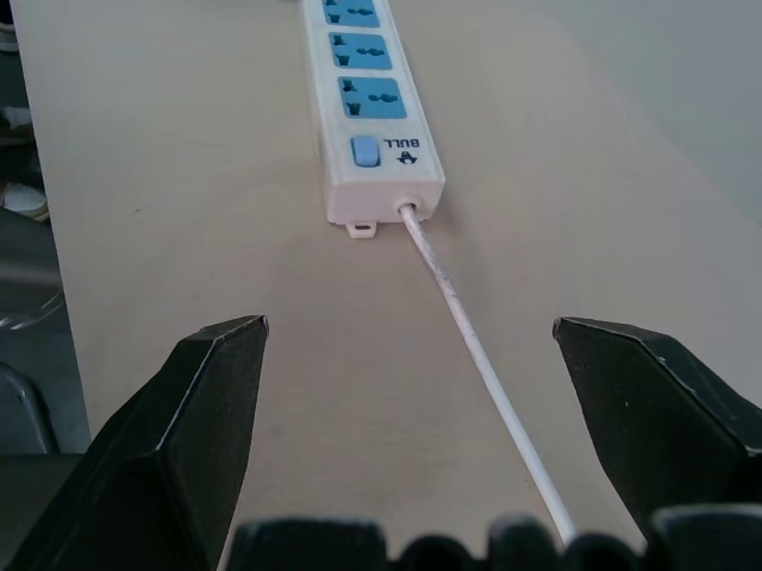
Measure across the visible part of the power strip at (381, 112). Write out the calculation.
True size ≈ 5.7 cm
Endpoints: (315, 122), (422, 107)
Size in the image = √((422 - 315)² + (122 - 107)²) = 108 px
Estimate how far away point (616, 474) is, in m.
0.081
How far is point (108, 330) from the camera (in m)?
0.205
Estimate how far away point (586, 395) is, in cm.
9.2
